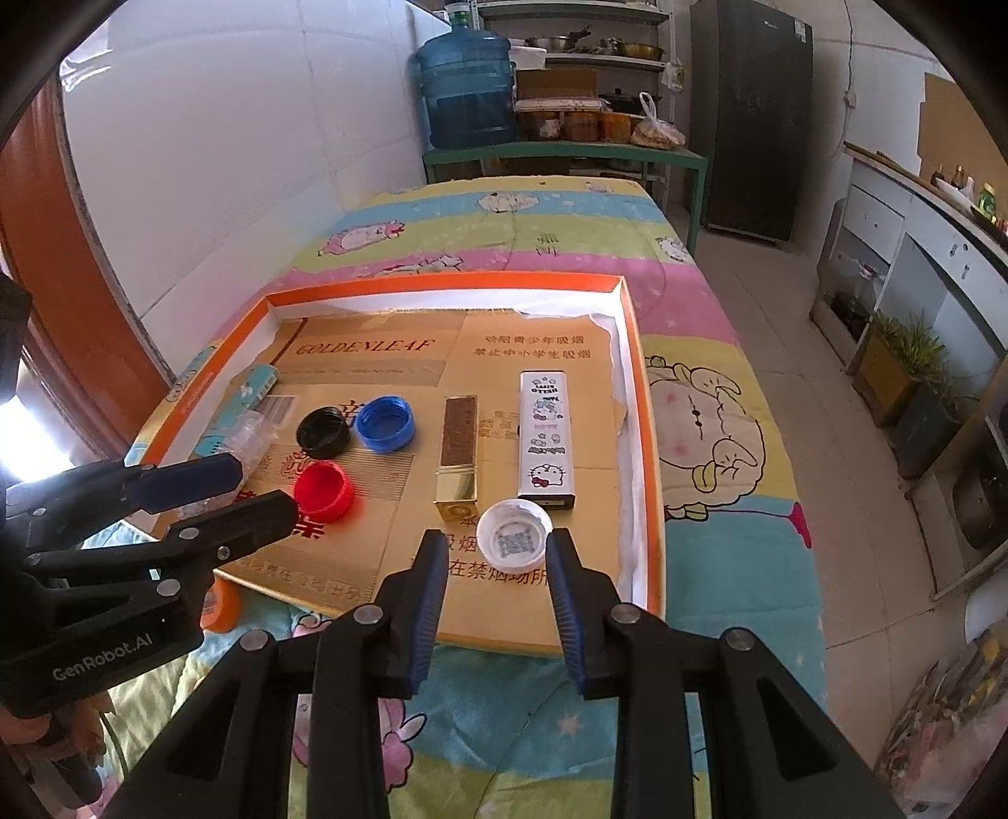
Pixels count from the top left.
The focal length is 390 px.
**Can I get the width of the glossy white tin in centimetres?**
2.5 centimetres.

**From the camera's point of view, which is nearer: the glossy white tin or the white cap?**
The white cap.

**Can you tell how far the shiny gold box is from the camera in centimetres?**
17.0 centimetres.

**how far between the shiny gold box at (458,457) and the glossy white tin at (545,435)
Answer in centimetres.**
4.3 centimetres.

